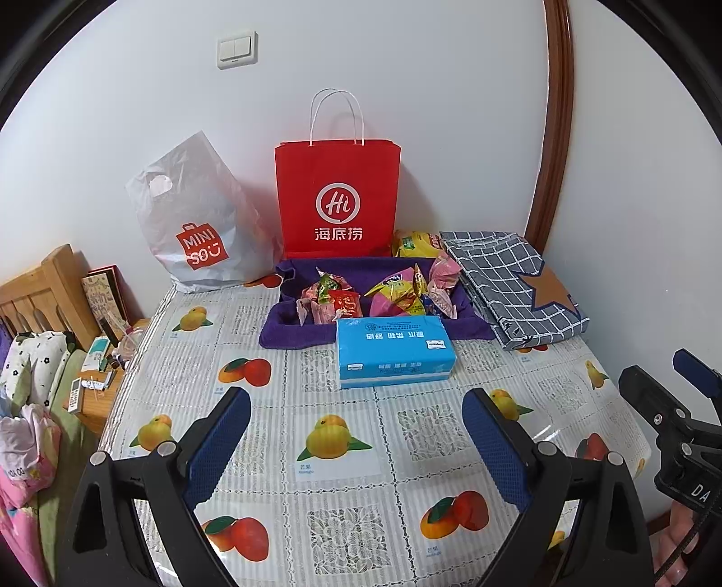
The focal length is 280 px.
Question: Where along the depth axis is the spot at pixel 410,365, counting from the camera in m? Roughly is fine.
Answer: 0.34m.

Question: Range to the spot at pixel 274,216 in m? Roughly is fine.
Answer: 0.61m.

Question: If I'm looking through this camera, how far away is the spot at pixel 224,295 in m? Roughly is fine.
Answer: 0.52m.

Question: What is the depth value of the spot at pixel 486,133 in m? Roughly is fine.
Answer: 0.52m.

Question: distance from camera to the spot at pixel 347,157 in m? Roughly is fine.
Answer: 0.44m.

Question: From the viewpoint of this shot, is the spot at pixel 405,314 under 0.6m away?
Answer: Yes.

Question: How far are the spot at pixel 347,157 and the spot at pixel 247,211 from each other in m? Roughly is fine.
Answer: 0.21m.

